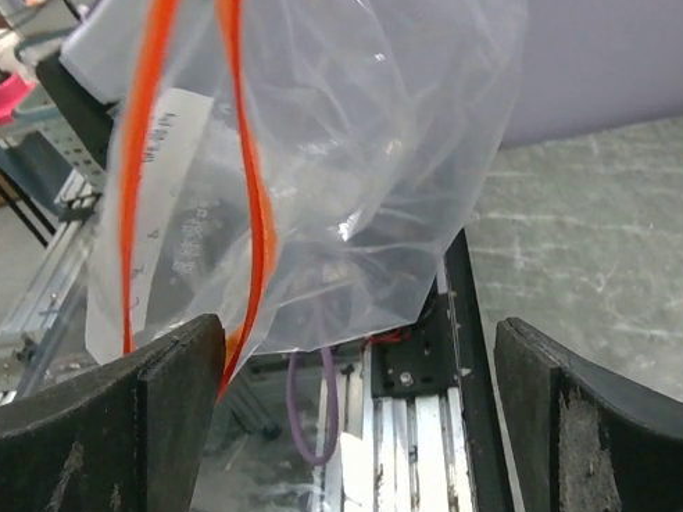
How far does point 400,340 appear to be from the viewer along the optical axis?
52.9cm

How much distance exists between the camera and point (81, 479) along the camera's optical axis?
8.0cm

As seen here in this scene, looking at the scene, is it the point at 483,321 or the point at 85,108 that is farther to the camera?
the point at 483,321

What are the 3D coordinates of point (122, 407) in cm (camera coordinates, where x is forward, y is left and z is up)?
(9.2, 3.6, -2.5)

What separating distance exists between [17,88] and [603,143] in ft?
3.591

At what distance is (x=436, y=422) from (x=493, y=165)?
0.365 m

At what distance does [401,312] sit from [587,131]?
0.419 m

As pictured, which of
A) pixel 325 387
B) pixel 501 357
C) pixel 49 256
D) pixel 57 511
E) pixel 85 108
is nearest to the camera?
pixel 57 511

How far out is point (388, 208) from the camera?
457 millimetres

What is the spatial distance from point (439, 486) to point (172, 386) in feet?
1.205

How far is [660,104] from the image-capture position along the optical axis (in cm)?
68.3

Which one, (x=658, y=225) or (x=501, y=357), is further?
(x=658, y=225)

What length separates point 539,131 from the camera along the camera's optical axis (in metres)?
0.721

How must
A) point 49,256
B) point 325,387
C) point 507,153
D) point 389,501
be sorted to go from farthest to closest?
point 49,256 > point 507,153 > point 325,387 > point 389,501

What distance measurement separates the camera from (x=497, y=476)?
0.422 metres

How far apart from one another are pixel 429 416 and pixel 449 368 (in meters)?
0.049

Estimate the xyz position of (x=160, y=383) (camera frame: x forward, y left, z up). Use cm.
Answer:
(10.6, 3.4, -2.4)

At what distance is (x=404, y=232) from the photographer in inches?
18.17

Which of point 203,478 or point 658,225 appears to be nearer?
point 203,478

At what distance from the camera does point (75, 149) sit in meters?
0.845

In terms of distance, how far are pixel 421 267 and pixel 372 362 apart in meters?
0.112

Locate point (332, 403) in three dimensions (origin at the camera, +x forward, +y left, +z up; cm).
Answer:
(51.0, 0.8, -13.7)

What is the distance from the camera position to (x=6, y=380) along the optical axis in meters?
0.662
